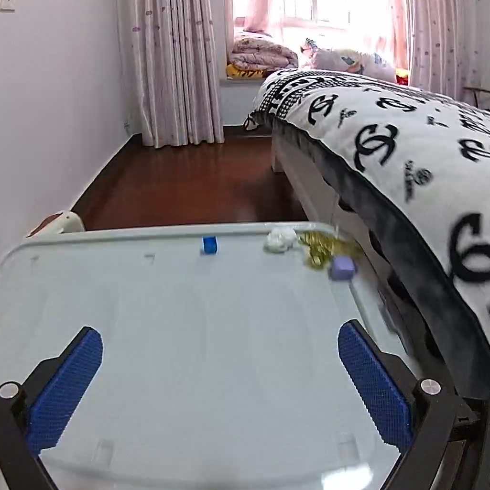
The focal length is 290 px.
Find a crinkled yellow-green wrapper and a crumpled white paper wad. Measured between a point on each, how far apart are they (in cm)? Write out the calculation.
Crinkled yellow-green wrapper: at (319, 249), depth ≈ 40.8 cm
Crumpled white paper wad: at (281, 241), depth ≈ 42.9 cm
Difference across the image ≈ 5.4 cm
Depth difference = 42.9 − 40.8 = 2.1 cm
Total distance = √(difference across the image² + depth difference²) = √(5.4² + 2.1²) = 5.8 cm
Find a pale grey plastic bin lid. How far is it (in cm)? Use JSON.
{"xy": [199, 345], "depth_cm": 31.6}
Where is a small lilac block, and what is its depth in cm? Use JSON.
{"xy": [343, 268], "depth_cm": 37.7}
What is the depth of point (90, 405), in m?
0.25
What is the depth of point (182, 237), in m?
0.48
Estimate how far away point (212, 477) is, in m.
0.20
